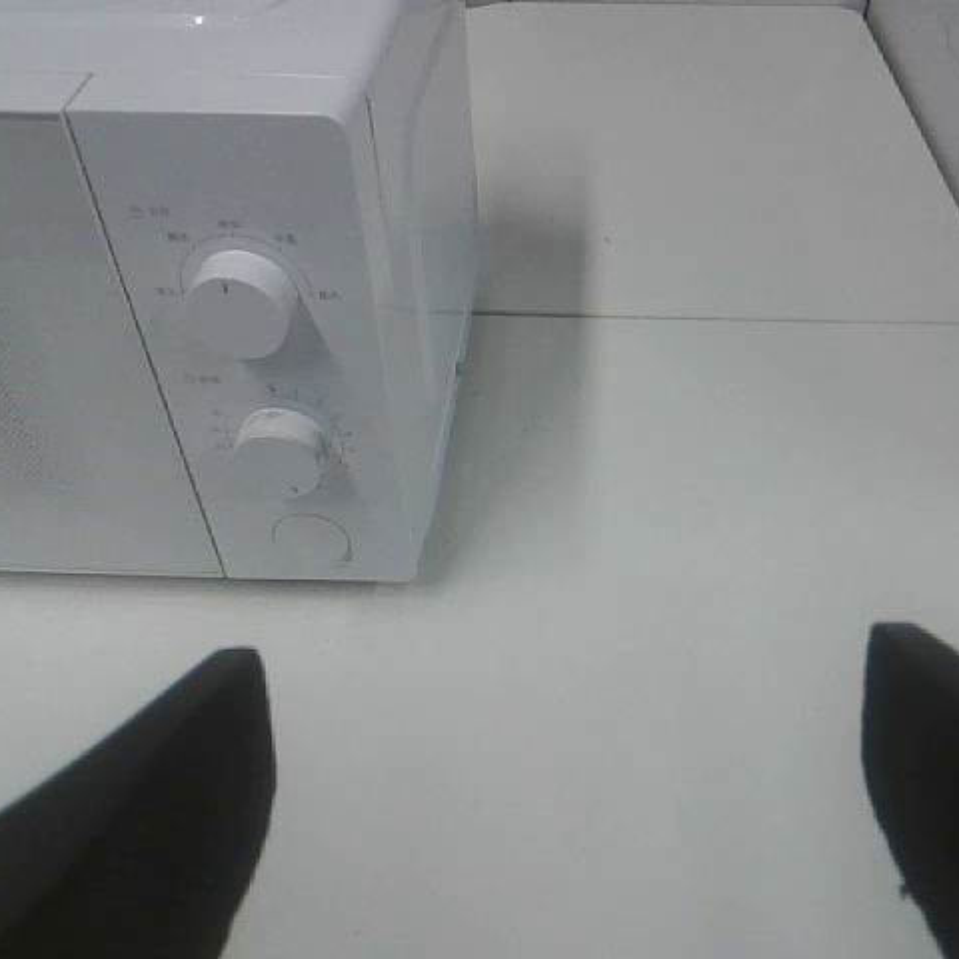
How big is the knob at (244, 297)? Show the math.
Actual size ≈ 3.8 cm
Endpoints: (218, 350), (264, 257)
Size in the image = √((264 - 218)² + (350 - 257)²) = 104 px
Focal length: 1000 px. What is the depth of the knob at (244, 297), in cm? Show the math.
Distance from the camera = focal length · actual size / size in the image = 1000 · 3.8 / 104 = 36.5 cm
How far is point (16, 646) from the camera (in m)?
0.45
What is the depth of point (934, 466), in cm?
57.1
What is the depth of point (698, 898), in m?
0.38
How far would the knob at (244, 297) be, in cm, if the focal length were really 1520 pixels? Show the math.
Distance from the camera = focal length · actual size / size in the image = 1520 · 3.8 / 104 = 55.5 cm
